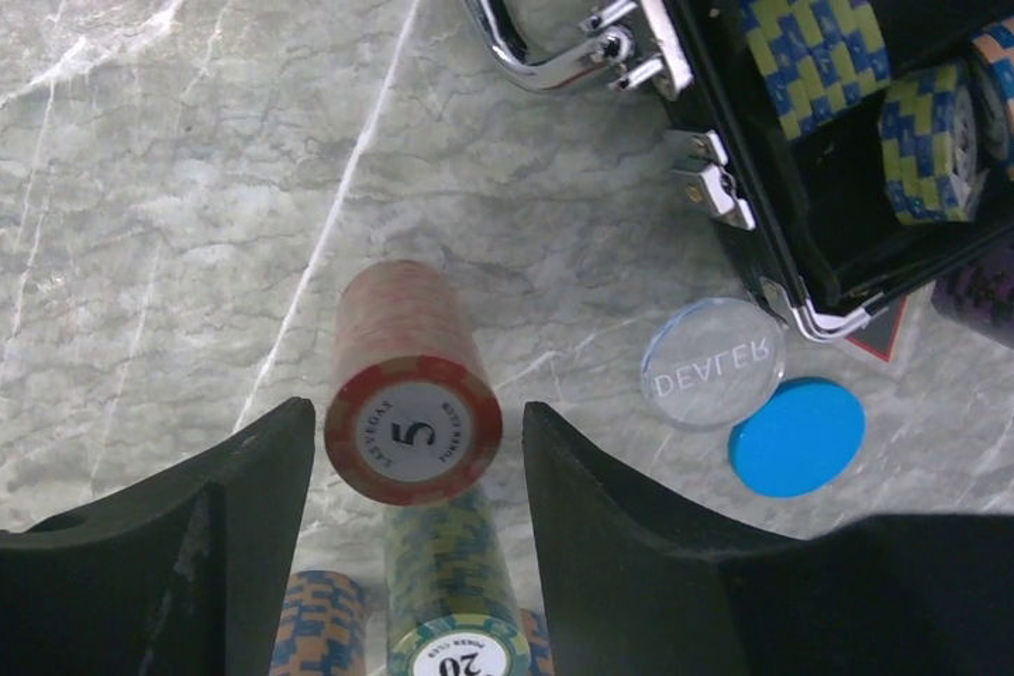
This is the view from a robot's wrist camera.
- object width the blue disc: 0.05 meters
- the blue disc depth from viewpoint: 0.23 meters
